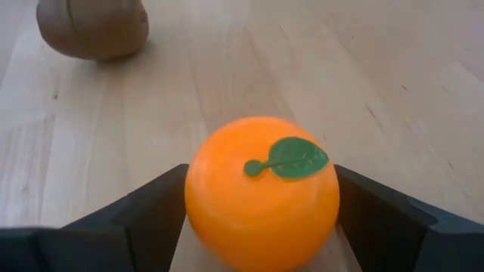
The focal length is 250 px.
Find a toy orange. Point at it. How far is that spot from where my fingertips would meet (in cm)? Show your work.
Where the fingertips would meet: pixel (264, 174), depth ≈ 10.9 cm
Toy orange: pixel (260, 192), depth ≈ 6.7 cm
Forward = object depth - fingertip depth = 6.7 - 10.9 = -4.2 cm
Right of the fingertips ≈ -0.5 cm
Down from the fingertips ≈ -0.2 cm
Total distance = sqrt(forward^2 + right^2 + down^2) = sqrt((-4.2)^2 + (-0.5)^2 + (-0.2)^2) = 4.2 cm
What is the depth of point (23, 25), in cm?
22.9
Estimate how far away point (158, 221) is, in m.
0.071
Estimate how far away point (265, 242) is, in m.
0.067
